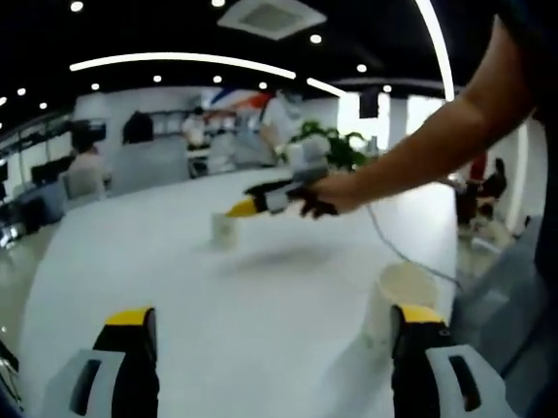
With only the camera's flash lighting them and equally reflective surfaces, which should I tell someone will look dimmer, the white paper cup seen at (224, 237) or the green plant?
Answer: the green plant
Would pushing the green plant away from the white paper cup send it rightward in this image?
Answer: yes
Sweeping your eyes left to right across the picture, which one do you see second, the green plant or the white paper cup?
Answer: the green plant
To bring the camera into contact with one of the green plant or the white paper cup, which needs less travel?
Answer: the white paper cup
